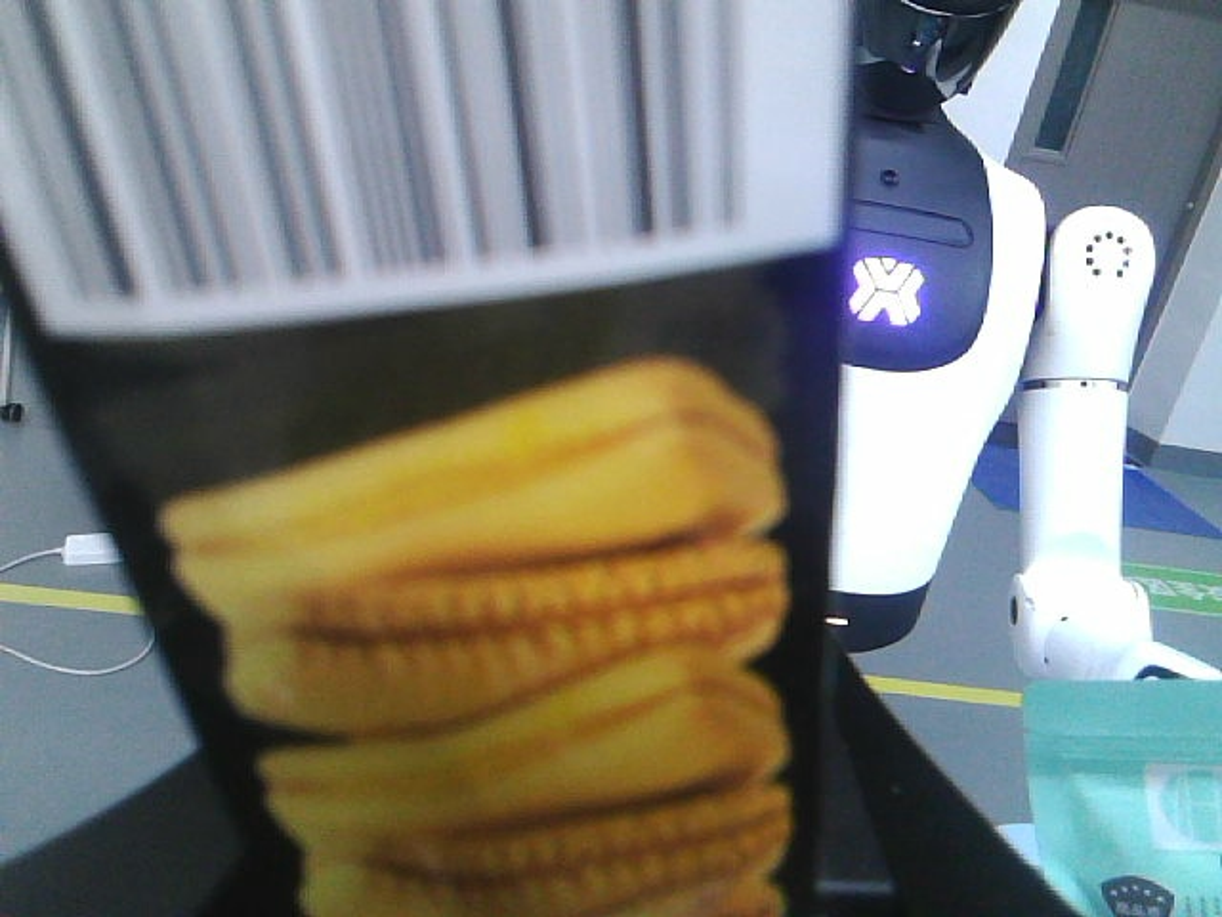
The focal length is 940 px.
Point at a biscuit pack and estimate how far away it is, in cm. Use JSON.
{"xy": [430, 310], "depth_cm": 5.3}
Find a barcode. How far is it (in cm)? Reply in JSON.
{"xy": [222, 163], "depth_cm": 5.2}
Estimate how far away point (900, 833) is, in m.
0.071
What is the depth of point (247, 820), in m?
0.068
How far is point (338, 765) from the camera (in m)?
0.062
